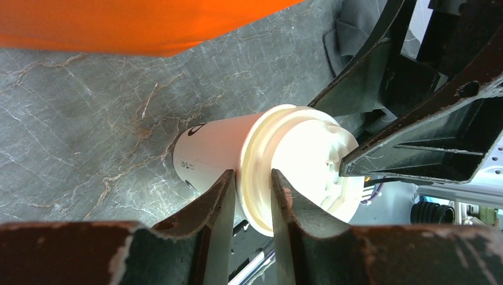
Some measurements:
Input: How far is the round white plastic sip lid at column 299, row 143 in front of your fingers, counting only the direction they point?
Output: Looks like 1.9 centimeters.
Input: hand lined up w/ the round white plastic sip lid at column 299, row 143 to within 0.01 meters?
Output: No.
